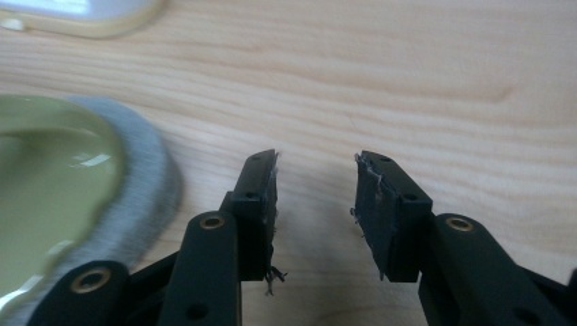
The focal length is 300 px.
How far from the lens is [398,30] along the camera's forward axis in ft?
0.592

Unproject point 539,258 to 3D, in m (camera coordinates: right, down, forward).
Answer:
(0.093, 0.036, 0.108)

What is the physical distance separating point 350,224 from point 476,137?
0.076 meters

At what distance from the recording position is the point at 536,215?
11.7 centimetres

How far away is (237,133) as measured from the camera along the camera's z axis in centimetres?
14.1

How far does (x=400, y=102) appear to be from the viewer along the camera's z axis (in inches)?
5.88

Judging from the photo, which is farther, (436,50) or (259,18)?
(259,18)

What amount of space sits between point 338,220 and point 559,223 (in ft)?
0.284

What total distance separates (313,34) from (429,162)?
104 mm

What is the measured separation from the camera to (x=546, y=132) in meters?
0.138

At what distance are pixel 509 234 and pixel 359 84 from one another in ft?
0.310

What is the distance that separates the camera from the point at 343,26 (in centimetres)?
18.4

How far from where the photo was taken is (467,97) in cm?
15.0

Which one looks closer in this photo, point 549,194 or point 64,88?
point 549,194

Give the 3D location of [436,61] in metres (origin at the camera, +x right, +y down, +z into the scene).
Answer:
(0.083, -0.057, 0.165)

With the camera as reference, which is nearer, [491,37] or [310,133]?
[310,133]

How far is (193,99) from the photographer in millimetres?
153

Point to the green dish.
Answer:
(48, 197)
